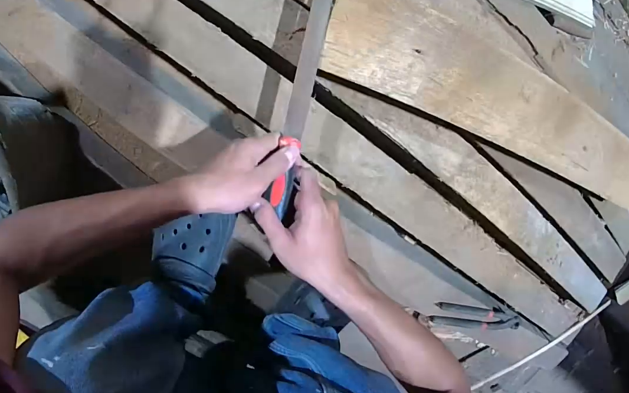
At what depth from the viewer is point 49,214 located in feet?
0.810

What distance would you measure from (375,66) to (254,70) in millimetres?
153

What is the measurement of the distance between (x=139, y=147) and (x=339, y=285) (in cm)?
40.4

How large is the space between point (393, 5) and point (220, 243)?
1.219 ft

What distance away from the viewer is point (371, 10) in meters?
0.355

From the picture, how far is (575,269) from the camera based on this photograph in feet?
2.047

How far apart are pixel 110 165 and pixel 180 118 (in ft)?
0.526

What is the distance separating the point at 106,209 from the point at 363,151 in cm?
32.8

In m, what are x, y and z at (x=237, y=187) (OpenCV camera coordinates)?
(-0.074, -0.008, 0.343)

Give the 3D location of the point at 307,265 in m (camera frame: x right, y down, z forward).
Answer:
(-0.006, 0.068, 0.358)

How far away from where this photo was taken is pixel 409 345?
0.363m

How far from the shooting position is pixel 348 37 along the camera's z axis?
360 mm

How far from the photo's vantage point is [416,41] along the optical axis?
1.210 ft

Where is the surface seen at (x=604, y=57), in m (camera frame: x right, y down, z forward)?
(0.690, -0.279, 0.598)

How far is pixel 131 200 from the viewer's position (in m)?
0.294

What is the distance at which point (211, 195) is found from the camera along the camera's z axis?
1.102ft

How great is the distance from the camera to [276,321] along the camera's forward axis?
20.23 inches

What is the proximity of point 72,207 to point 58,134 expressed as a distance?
0.800 ft
